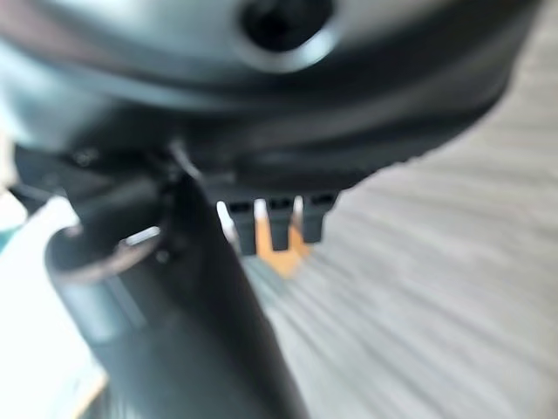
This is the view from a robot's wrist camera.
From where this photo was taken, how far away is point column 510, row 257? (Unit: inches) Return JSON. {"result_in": 21.1}
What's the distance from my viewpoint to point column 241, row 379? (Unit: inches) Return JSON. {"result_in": 2.8}
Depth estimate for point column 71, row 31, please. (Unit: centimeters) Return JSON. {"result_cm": 4.1}
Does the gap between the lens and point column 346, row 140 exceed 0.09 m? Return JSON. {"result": false}
